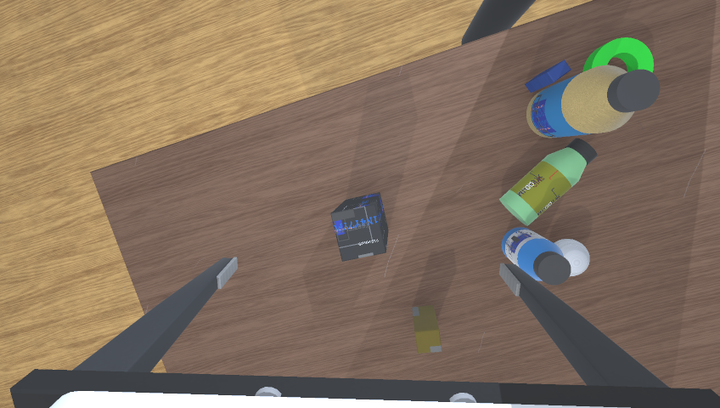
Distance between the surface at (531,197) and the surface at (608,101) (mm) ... 133
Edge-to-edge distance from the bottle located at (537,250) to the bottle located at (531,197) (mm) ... 6
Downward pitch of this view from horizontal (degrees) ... 81
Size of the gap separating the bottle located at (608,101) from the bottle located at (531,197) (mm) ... 7
